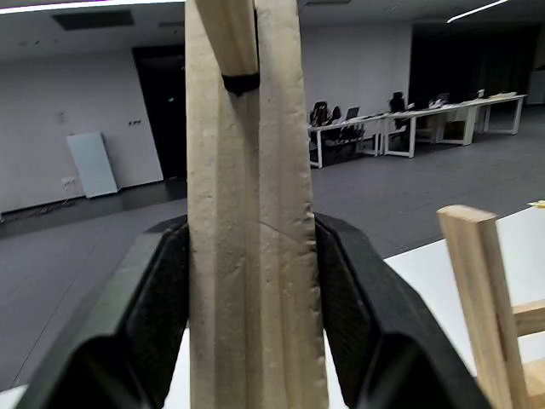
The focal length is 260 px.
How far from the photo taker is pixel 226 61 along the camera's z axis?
80mm

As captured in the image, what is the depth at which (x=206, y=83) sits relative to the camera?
89mm

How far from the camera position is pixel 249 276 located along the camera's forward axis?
0.08 meters

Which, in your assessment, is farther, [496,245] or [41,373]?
[496,245]

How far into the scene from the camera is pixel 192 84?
0.09 meters

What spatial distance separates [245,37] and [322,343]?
0.300ft

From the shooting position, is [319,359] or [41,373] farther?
[319,359]

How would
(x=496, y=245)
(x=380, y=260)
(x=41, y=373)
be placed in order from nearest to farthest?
(x=41, y=373)
(x=380, y=260)
(x=496, y=245)

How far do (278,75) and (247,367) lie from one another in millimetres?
94

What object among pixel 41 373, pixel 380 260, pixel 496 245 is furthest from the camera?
pixel 496 245

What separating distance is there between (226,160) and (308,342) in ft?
0.20

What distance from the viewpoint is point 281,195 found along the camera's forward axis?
82 mm

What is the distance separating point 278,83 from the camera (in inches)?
3.45

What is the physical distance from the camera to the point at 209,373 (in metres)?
0.08

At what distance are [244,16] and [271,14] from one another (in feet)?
0.11

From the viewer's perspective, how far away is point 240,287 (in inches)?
3.10

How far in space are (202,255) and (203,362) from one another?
0.03 meters

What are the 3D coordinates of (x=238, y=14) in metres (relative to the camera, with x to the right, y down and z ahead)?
(-0.008, -0.049, 0.064)

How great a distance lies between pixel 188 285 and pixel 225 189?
0.105 feet

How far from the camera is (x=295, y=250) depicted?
0.259 ft

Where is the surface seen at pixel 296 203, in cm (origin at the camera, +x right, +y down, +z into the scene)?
(0.9, -0.4, 8.1)

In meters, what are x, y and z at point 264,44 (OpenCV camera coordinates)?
(-0.002, -0.058, 0.088)

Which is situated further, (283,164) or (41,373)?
(283,164)
